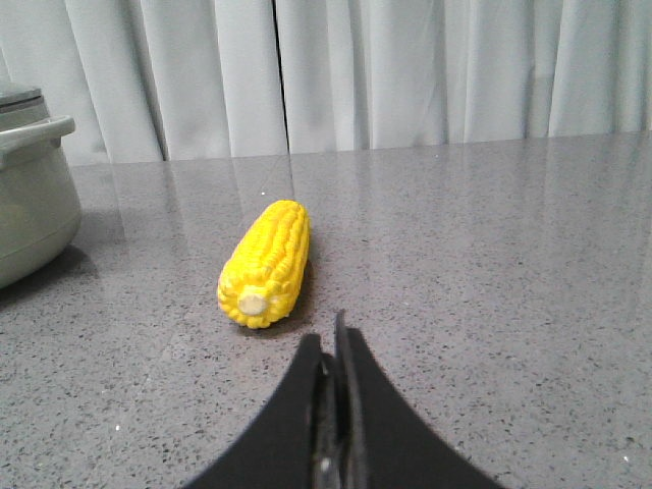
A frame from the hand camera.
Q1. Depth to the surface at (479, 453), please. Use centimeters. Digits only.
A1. 21.4

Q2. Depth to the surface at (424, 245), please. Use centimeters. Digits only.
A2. 42.0

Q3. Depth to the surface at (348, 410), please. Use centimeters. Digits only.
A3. 8.3

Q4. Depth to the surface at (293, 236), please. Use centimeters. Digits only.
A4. 35.1

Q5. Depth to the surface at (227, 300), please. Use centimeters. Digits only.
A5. 30.0

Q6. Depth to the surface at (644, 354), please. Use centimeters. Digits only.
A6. 26.6

